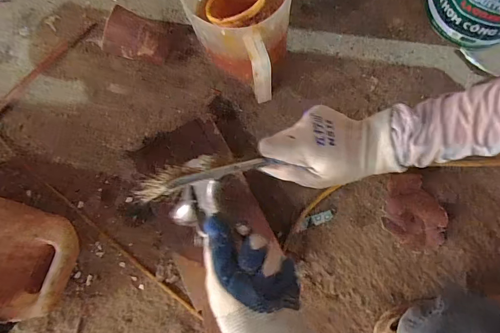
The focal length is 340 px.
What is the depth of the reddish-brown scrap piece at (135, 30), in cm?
58.3
